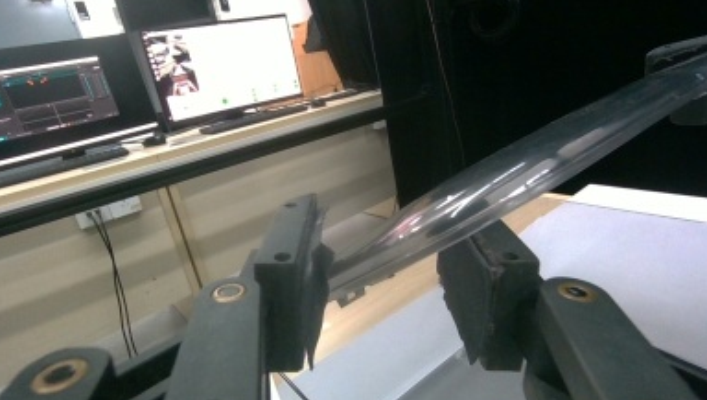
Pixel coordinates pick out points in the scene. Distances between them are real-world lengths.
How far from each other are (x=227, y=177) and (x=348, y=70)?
918mm

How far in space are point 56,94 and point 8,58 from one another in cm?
15.3

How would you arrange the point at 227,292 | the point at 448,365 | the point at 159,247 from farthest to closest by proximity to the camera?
1. the point at 159,247
2. the point at 448,365
3. the point at 227,292

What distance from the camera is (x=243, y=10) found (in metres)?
4.198

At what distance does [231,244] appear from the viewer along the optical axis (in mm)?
1429

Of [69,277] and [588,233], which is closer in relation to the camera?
[588,233]

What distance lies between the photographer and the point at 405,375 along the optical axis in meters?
0.288

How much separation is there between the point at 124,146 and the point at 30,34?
9.423 ft

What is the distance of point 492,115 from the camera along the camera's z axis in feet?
4.678

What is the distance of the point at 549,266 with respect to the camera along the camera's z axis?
385mm

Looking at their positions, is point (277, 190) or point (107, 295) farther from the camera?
point (277, 190)

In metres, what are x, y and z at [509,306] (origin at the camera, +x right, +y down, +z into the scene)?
(0.030, 0.020, 0.077)

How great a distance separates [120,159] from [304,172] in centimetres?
63.7

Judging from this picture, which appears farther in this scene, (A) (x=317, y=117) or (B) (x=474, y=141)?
(B) (x=474, y=141)

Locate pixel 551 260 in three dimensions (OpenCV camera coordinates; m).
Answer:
(0.192, 0.059, 0.393)

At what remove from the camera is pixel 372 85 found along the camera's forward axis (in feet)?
6.207

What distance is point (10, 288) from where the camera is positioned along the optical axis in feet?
3.344

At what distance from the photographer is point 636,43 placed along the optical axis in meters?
1.043

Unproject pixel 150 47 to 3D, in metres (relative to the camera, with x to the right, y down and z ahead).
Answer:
(-0.737, -0.553, 1.422)

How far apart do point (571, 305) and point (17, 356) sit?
1.433 meters

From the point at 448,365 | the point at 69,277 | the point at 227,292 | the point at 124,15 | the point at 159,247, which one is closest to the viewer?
the point at 227,292

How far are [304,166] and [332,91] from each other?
64.4 centimetres

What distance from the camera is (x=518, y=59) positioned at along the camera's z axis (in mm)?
1289
